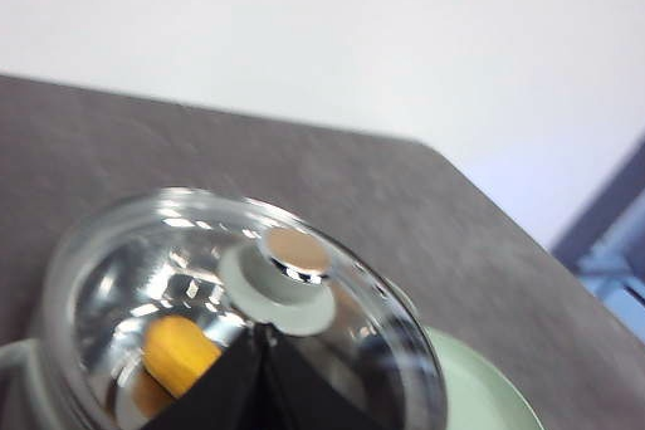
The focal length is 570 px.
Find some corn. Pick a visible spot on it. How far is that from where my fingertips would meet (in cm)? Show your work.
Where the fingertips would meet: at (260, 342), depth ≈ 13.3 cm
Corn: at (179, 352), depth ≈ 36.4 cm
Ahead = object depth - fingertip depth = 36.4 - 13.3 = 23.1 cm
Right of the fingertips ≈ -5.2 cm
Down from the fingertips ≈ 5.3 cm
Distance = sqrt(ahead^2 + right^2 + down^2) = sqrt(23.1^2 + (-5.2)^2 + 5.3^2) = 24.3 cm
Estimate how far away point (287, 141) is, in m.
0.875
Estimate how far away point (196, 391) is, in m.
0.097
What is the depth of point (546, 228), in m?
1.545
